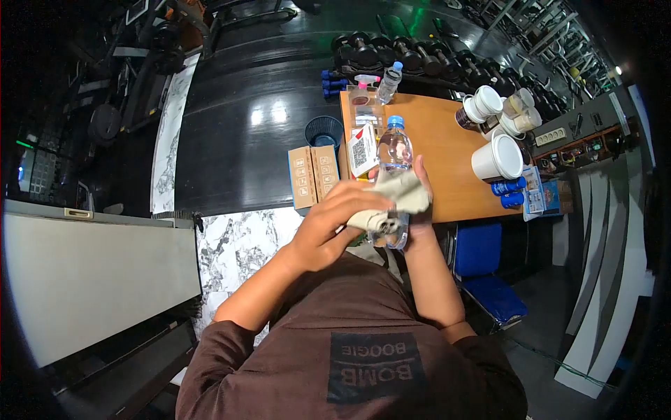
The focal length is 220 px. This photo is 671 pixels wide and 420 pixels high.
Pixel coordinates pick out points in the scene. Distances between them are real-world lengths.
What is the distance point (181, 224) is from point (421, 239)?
1539mm

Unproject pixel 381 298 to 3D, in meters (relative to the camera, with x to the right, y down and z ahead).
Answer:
(0.085, 0.138, 0.354)

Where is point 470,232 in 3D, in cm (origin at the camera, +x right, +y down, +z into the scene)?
(83.3, 7.5, 111.0)

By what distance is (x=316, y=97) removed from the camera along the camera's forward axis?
158.7 centimetres

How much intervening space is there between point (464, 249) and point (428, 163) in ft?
2.082

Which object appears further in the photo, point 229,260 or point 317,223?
point 229,260

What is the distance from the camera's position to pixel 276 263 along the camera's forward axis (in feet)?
1.037

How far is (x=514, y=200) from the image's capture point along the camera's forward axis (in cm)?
74.8

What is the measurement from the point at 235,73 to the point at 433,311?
2283 millimetres

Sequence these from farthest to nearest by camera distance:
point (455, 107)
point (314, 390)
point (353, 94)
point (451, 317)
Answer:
point (455, 107) > point (353, 94) > point (451, 317) > point (314, 390)

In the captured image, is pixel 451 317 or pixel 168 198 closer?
pixel 451 317

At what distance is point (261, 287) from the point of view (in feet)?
1.028

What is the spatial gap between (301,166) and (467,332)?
3.637 feet

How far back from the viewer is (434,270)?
35.5cm

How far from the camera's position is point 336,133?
4.870 feet

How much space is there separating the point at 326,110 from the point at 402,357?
179.6 centimetres

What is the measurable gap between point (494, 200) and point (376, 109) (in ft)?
2.267

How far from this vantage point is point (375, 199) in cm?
27.4

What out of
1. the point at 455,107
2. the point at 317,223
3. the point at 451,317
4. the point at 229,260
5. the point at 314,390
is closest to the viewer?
the point at 314,390

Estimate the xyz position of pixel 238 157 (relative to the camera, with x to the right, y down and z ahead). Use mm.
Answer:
(-771, -513, 1572)

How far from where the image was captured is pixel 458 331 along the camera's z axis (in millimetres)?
321

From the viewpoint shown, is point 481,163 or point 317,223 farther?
point 481,163

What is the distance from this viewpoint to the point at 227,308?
0.335 m
